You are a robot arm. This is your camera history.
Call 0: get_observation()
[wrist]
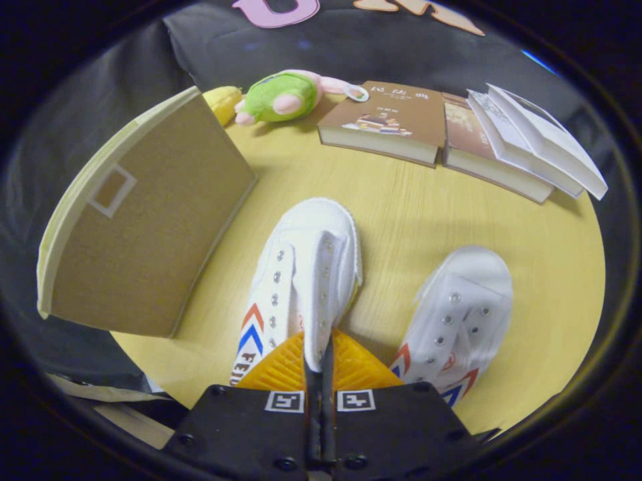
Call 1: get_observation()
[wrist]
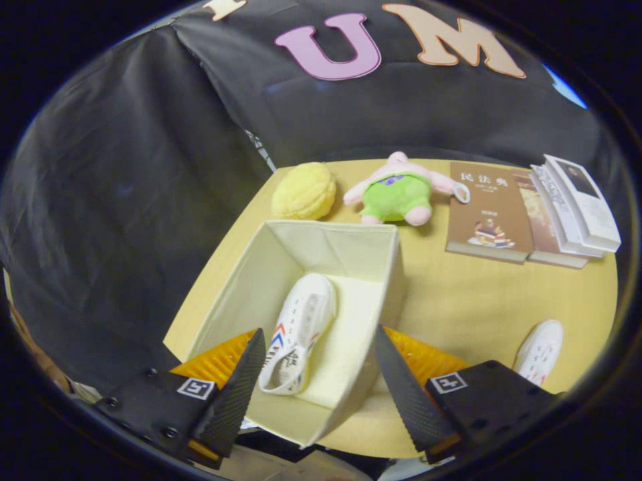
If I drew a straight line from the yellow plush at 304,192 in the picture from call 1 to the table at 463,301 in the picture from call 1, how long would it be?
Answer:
41.2 centimeters
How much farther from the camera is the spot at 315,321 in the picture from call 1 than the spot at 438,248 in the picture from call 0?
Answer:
10.7 centimeters
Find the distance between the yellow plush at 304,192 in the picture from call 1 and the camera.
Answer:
49.3 centimeters
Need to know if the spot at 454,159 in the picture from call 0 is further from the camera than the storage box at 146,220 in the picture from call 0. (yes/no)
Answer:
yes
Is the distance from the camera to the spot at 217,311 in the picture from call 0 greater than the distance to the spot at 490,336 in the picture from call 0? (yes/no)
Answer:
yes
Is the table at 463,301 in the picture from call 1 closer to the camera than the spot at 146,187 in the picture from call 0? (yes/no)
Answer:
no
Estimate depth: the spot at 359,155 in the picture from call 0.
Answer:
27.5 centimeters
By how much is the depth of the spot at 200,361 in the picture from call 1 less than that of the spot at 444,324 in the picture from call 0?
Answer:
3.8 centimeters
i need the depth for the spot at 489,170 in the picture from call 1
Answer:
39.4 centimeters
